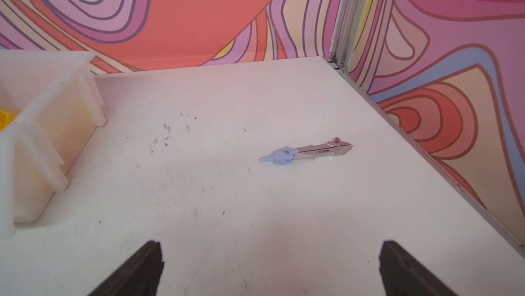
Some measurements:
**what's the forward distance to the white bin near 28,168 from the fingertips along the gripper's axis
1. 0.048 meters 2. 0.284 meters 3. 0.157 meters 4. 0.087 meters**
4

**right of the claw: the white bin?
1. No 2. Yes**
1

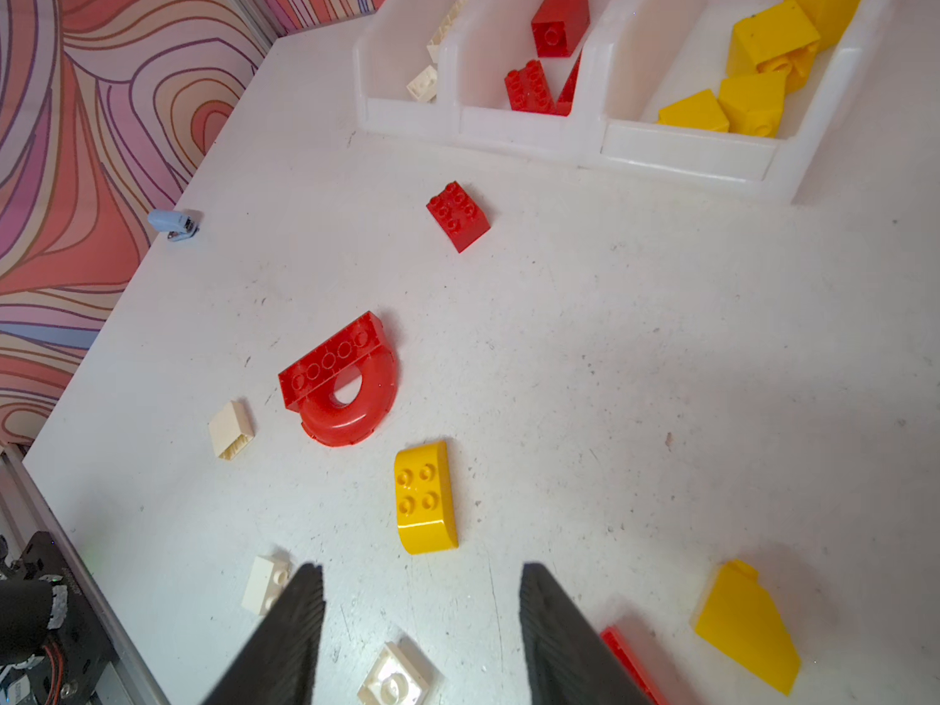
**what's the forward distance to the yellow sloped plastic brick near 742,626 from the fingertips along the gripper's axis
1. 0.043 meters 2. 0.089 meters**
1

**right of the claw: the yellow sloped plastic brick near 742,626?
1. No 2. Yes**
2

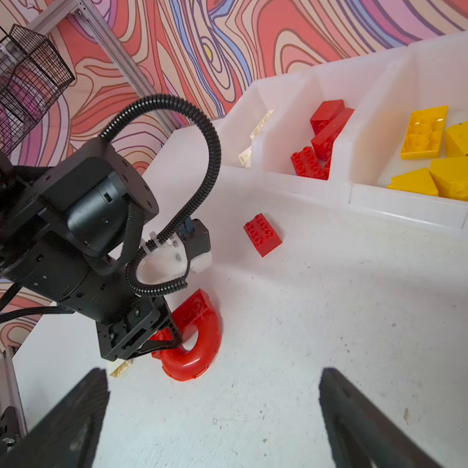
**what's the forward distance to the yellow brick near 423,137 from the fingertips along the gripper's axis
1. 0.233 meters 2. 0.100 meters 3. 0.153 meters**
1

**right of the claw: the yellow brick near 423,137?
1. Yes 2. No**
1

